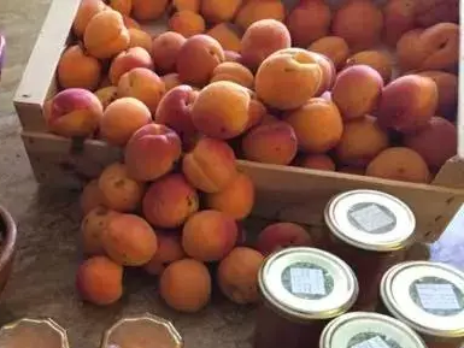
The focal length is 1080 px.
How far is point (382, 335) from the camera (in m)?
0.70
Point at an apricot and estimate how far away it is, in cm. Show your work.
Pixel: (288, 78)
Opposite edges: (257, 93), (319, 65)
Apparent span = sqrt((319 - 257)**2 + (93 - 65)**2) = 68 px
Actual span ~ 5.0 cm
Distance from the camera = focal length * actual span / apparent span = 1080 * 5.0 / 68 = 79.4 cm
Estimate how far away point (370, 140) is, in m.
0.82
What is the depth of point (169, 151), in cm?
79.4
